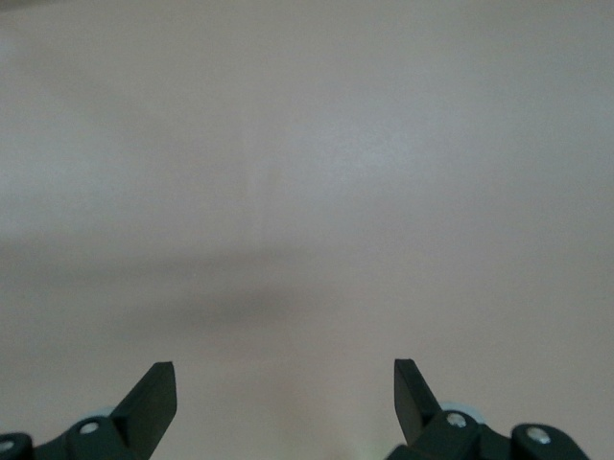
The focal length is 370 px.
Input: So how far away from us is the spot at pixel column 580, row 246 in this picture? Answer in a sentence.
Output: From the lens, the spot at pixel column 580, row 246 is about 26 in away.
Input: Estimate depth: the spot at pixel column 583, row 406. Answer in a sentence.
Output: The spot at pixel column 583, row 406 lies at roughly 28 in from the camera.
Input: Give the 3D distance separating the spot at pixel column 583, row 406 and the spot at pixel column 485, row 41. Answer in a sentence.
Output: Measured point to point, the spot at pixel column 583, row 406 and the spot at pixel column 485, row 41 are 28 in apart.
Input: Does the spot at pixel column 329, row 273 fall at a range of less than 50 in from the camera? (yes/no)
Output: yes
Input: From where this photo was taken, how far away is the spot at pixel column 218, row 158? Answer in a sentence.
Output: The spot at pixel column 218, row 158 appears at a camera distance of 26 in.
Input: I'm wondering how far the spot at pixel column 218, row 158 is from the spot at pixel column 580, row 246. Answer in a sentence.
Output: The spot at pixel column 218, row 158 lies at a distance from the spot at pixel column 580, row 246 of about 26 in.
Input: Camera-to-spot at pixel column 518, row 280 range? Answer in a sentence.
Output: Relative to the camera, the spot at pixel column 518, row 280 sits at a depth of 27 in.
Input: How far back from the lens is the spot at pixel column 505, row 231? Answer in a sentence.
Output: The spot at pixel column 505, row 231 has a depth from the camera of 26 in.
